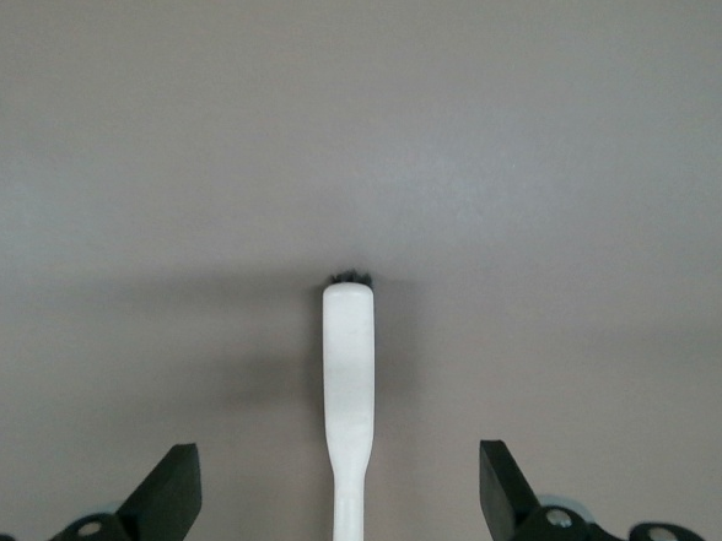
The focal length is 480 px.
1. Looking at this photo, what's the depth of the surface at (25, 515)?
Approx. 0.429 m.
2. I want to know how far the surface at (328, 253) is from the camera.
Approx. 0.399 m.
3. Need depth of the surface at (453, 347) from the camera.
Approx. 0.405 m.
4. What's the distance from my viewpoint to the surface at (204, 442)?
Approx. 0.418 m.
5. At what distance from the camera does the surface at (203, 5) appear?
Approx. 0.382 m.
6. How far from the camera would you say the surface at (171, 368) is?
Approx. 0.413 m.
7. From this vantage point, how far off is the surface at (528, 290)?
Approx. 0.398 m.
